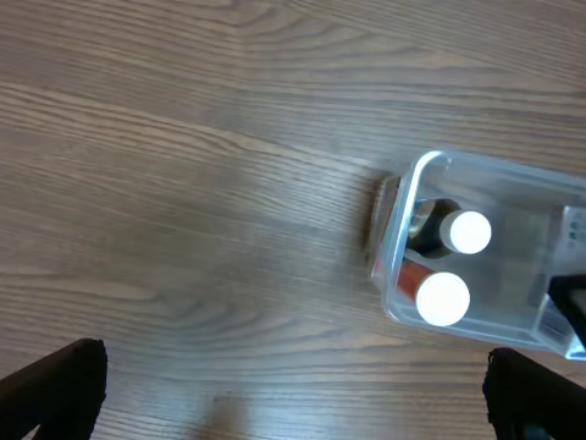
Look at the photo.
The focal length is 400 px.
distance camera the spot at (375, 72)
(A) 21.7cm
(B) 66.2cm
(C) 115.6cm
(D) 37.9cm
(D)

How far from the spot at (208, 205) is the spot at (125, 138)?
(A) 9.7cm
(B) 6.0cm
(A)

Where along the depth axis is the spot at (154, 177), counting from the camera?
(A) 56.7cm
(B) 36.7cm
(B)

